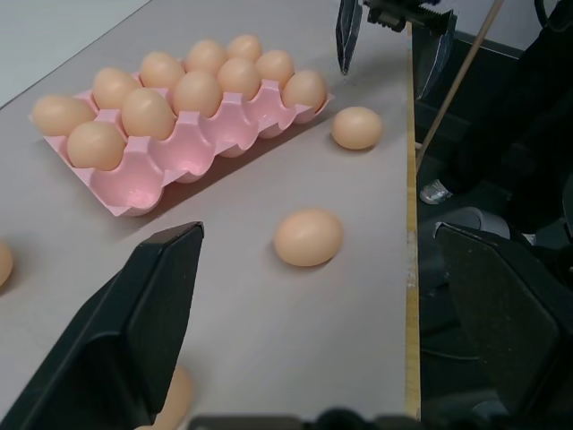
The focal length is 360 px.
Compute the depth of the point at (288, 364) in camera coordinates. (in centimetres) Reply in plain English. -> The point at (288, 364) sits about 20.1 cm away.
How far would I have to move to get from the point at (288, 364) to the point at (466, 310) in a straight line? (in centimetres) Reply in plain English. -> roughly 13.6 cm
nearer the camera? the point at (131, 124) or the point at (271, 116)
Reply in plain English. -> Looks like the point at (131, 124).
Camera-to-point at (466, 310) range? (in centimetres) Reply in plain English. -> About 8.8 cm.
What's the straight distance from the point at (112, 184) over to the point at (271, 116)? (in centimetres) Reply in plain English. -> I get 15.1 cm.
